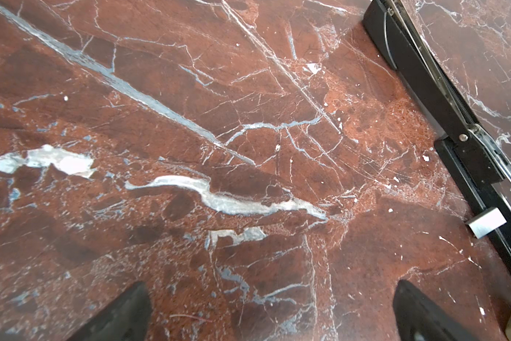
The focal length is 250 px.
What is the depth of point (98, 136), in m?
0.145
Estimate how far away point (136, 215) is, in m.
0.138
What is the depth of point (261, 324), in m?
0.140
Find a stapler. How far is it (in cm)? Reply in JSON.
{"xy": [426, 65], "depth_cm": 21.8}
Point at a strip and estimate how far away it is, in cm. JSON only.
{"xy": [486, 222], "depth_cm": 20.3}
